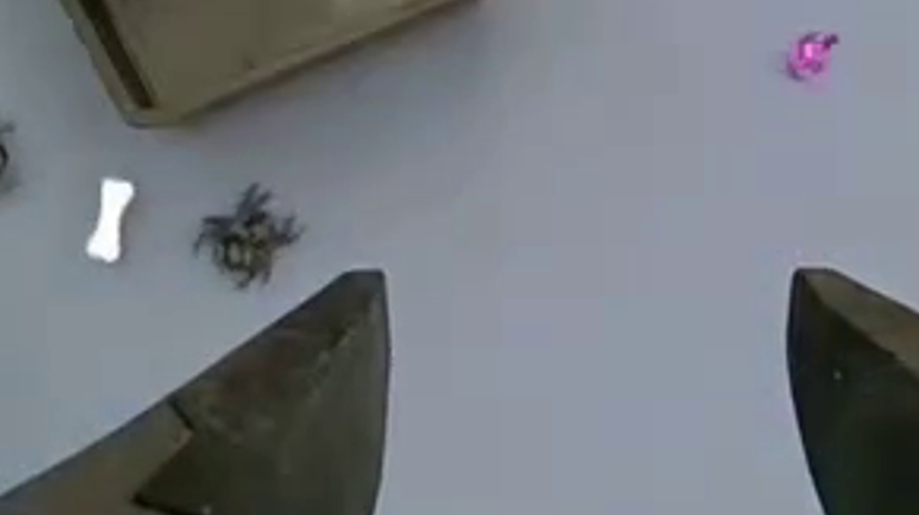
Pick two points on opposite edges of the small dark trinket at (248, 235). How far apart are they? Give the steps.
Actual size ≈ 2.4 cm
Edges: (219, 270), (268, 212)
Size in the image = √((268 − 219)² + (270 − 212)²) = 76 px
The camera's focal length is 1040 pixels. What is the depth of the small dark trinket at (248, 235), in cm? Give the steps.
Depth = focal length × actual size / size in the image = 1040 × 2.4 / 76 = 32.8 cm
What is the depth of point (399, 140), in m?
0.354
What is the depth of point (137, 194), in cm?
32.4
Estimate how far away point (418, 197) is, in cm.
35.0
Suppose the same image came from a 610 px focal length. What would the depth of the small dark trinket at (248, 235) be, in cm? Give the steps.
Depth = focal length × actual size / size in the image = 610 × 2.4 / 76 = 19.3 cm
